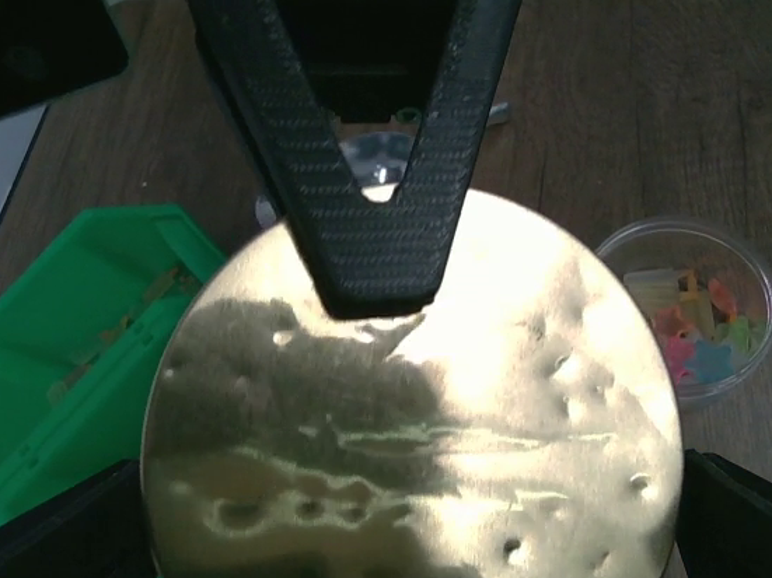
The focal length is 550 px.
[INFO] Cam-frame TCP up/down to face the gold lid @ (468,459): up
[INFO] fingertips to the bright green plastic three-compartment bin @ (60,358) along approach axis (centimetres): 27.2
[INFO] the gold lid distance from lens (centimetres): 8.3
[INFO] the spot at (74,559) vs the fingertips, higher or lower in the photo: lower
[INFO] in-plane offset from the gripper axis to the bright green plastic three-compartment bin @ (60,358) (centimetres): left: 26.4, down: 14.4
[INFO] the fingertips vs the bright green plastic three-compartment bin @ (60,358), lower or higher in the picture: lower
